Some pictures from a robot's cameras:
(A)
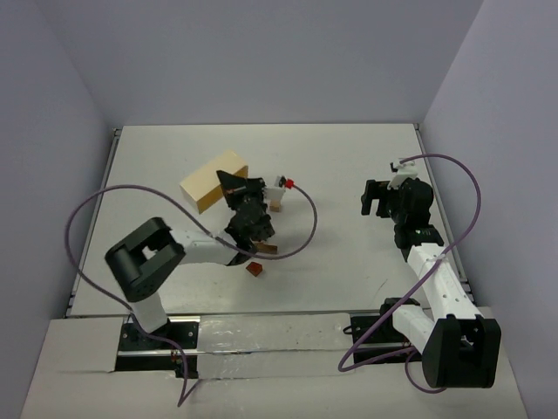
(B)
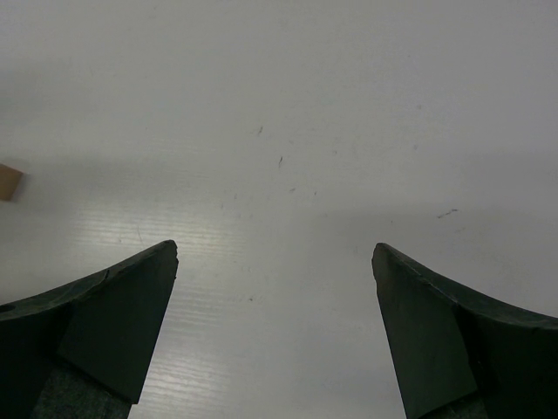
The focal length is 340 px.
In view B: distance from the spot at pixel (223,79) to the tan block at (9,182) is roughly 222mm
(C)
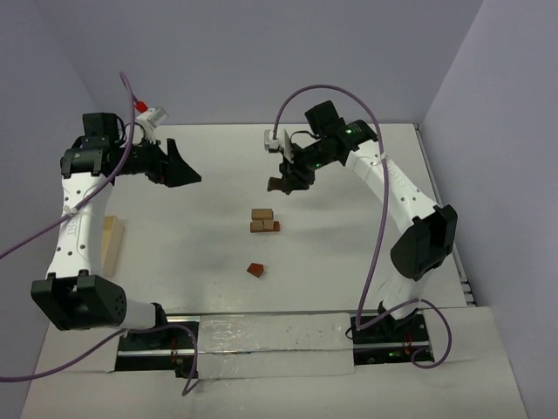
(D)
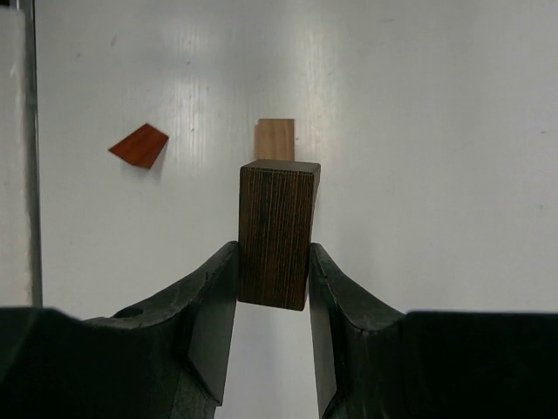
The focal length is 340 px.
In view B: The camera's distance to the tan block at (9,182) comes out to 315mm.
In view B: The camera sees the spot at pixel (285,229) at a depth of 293mm.
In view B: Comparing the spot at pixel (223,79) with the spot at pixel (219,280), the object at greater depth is the spot at pixel (223,79).
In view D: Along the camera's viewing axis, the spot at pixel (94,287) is 372mm out.
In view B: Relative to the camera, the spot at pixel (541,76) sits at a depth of 307mm.
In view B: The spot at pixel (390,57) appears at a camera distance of 323mm.
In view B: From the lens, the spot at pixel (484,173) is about 290mm away.
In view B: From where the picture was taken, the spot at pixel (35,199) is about 317mm away.
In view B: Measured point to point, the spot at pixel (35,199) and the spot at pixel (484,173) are 407mm apart.
